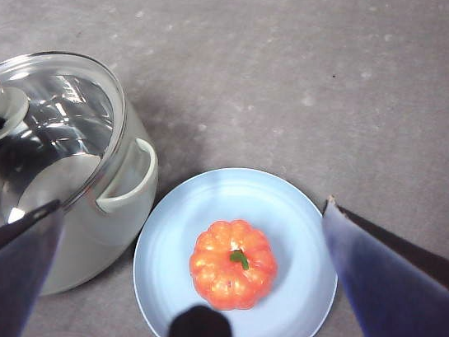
**What's the approach-axis offset to the plate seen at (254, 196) from the fingertips?**
0.251 m or so.

**How far into the scene is the orange pumpkin, counting from the camera?**
Approximately 0.329 m.

**In which direction and by how much should the end effector translate sideways to align with the plate?**
Probably 0.069 m right.

**Relative to the gripper's current aim, how far over and up or down is the orange pumpkin?**
Move 0.034 m right and 0.149 m down to align with the orange pumpkin.

